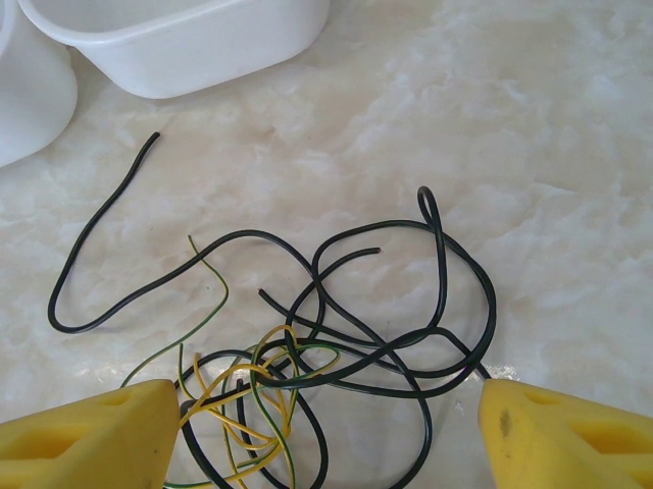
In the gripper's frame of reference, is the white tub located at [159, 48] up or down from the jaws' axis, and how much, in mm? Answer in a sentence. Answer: The up/down offset of the white tub located at [159, 48] from the tool axis, in the tool frame, is 76 millimeters up.
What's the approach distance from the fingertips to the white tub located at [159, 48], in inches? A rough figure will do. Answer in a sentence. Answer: Counting only the direction the gripper points, the white tub located at [159, 48] is ahead of the jaw tips by 6 inches.
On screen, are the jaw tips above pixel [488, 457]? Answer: Yes.
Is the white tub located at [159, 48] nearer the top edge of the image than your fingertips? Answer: Yes.
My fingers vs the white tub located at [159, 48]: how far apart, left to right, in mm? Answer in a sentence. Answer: Laterally, the white tub located at [159, 48] lies away from the gripper tips by 81 millimeters left.
